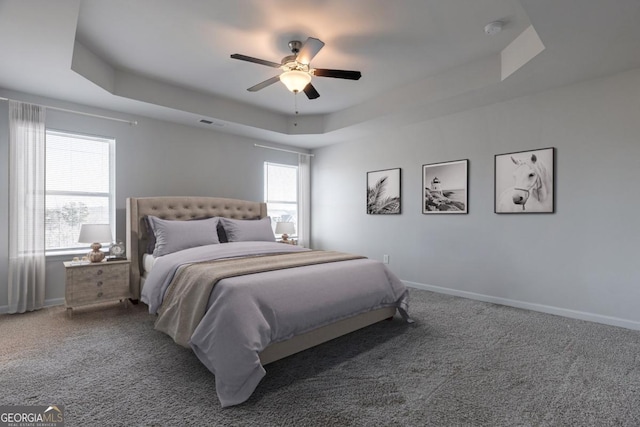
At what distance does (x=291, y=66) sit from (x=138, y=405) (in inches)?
107

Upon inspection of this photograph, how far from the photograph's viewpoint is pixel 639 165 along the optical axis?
304 centimetres

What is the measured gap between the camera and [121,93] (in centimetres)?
368

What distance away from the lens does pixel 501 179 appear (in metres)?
3.91

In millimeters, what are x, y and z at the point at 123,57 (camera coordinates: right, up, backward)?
(-2004, 1591, -3318)

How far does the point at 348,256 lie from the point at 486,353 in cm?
146

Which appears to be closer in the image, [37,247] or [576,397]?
[576,397]

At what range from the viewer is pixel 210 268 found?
8.63 feet

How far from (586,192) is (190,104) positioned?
4.66m

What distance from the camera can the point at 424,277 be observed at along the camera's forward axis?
4.70m

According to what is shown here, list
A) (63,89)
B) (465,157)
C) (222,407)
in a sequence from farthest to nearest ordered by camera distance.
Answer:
(465,157) > (63,89) > (222,407)

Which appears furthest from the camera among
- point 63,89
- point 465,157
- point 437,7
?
point 465,157

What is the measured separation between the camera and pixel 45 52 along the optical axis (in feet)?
8.91

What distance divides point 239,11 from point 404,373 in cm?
297

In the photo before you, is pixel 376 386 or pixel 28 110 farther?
pixel 28 110

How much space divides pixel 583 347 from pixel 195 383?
300 centimetres

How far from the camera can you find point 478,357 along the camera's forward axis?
8.09 ft

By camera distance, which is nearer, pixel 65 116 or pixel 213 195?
pixel 65 116

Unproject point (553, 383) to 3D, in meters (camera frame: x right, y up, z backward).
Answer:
(1.50, -1.09, -2.09)

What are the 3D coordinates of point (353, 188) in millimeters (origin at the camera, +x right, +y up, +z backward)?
(582, 435, -5656)

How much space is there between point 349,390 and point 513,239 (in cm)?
288

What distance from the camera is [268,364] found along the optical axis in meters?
2.36

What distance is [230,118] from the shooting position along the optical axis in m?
4.63
